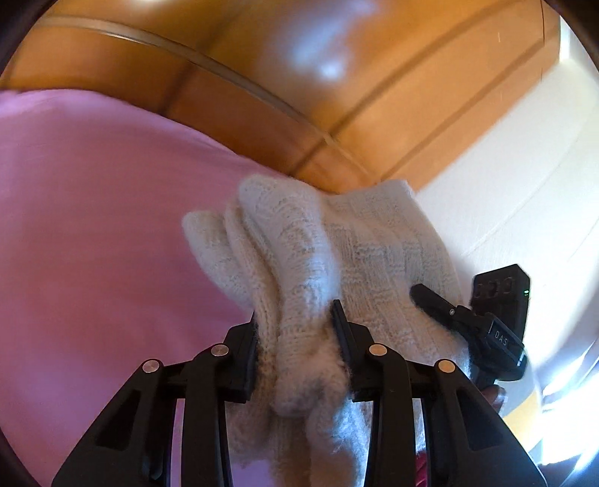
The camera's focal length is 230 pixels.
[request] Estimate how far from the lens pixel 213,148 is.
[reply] The depth is 40.7 cm.
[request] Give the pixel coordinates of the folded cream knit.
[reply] 359,254
